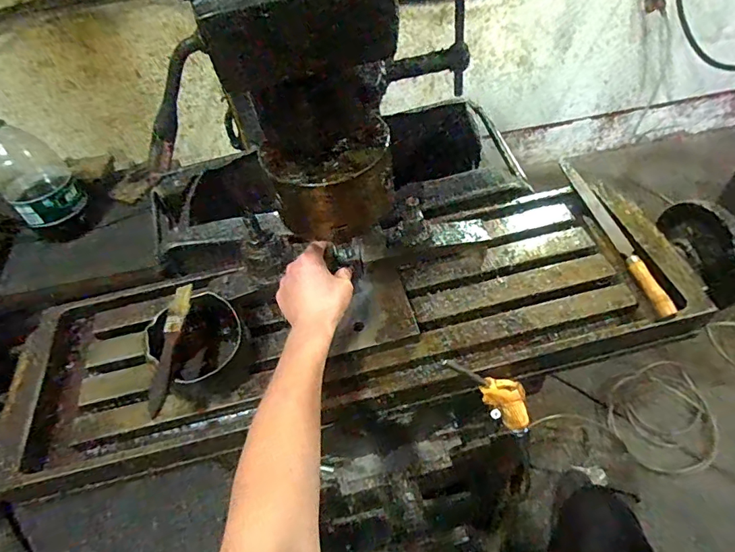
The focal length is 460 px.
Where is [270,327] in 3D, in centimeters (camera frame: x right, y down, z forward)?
(-12.0, 6.4, 56.9)

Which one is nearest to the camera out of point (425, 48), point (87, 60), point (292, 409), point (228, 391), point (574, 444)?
point (292, 409)

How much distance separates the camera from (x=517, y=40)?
1.615 meters

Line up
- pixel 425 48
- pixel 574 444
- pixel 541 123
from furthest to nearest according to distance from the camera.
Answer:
pixel 541 123 > pixel 425 48 > pixel 574 444

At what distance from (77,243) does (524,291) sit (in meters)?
1.205

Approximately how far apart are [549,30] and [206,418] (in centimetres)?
170.9

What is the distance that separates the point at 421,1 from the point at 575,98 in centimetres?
79.1

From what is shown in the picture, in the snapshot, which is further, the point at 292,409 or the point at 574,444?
the point at 574,444

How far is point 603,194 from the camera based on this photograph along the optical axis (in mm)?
642

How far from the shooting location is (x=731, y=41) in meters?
1.743

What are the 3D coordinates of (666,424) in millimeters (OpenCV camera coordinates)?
(849, 420, 1297)

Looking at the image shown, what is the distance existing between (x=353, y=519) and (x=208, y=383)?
0.259 meters

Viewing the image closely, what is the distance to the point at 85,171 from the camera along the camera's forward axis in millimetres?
1423

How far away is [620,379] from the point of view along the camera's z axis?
1368 millimetres

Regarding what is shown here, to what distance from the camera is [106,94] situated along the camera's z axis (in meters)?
1.487

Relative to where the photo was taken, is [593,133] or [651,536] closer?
[651,536]

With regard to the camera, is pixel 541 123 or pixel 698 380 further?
pixel 541 123

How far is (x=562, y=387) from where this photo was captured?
1.364m

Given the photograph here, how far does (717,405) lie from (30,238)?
217.0cm

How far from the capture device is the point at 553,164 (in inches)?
80.39

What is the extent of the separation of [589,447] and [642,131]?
157.0 cm

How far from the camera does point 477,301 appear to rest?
54.7 centimetres

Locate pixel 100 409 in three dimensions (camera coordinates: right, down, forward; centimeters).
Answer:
(-30.7, 15.4, 52.5)
